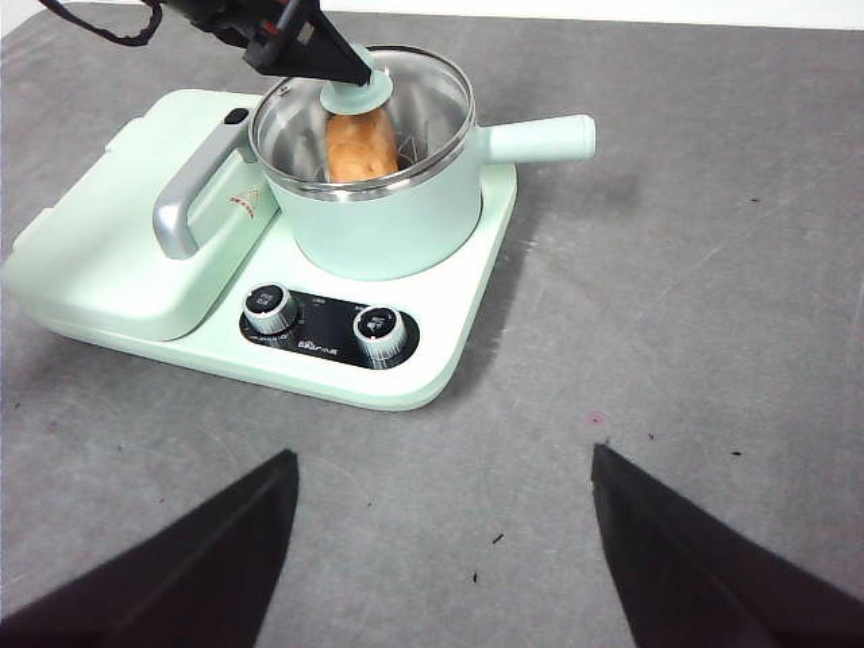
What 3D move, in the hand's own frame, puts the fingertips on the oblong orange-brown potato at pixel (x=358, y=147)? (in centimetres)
left 5.7, up 3.3 and forward 32.4
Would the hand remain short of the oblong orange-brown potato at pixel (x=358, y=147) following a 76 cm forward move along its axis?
Nope.
